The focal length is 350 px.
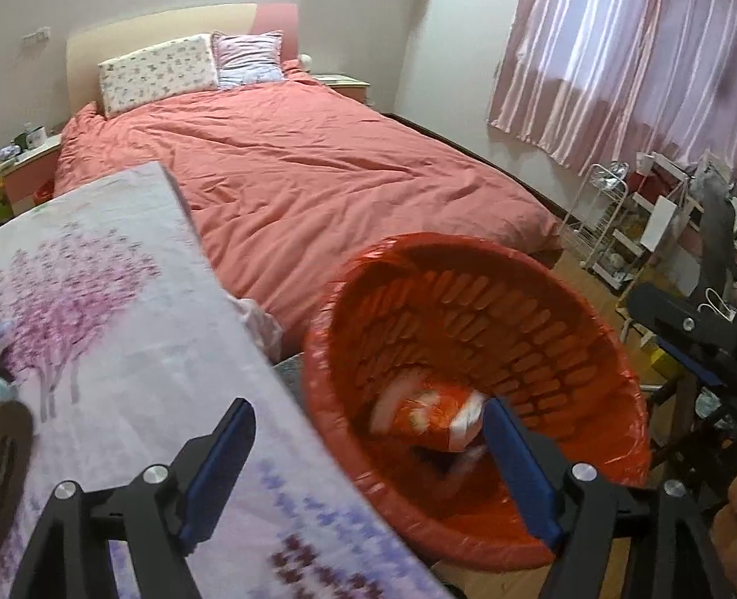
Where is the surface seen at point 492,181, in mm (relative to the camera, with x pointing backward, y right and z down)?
(-1056, 406, -393)

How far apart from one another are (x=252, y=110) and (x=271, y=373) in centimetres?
153.0

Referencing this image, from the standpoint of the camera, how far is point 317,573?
111mm

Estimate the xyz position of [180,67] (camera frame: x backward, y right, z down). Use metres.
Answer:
(-1.388, -1.016, -1.274)

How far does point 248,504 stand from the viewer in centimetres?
12.8

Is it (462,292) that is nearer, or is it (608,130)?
(462,292)

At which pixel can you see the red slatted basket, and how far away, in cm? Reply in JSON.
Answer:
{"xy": [486, 253], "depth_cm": 31.2}

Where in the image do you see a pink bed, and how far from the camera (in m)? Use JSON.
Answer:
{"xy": [317, 170], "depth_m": 0.944}

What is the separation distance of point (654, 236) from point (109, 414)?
1891 millimetres

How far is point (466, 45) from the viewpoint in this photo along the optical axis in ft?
6.856

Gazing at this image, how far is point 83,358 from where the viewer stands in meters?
0.159

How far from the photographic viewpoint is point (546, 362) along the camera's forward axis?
32.5 cm

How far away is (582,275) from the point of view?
1.638 metres

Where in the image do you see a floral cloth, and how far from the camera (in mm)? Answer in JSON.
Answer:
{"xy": [88, 342], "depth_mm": 168}

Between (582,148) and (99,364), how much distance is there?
2393 millimetres

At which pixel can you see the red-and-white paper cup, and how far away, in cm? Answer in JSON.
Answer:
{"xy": [428, 411], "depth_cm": 25.2}

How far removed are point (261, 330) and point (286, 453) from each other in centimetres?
35.3

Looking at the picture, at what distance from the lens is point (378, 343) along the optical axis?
35.1cm

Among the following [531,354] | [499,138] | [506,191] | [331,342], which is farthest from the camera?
[499,138]

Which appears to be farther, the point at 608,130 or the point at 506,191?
the point at 608,130

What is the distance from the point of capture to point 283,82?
1717mm
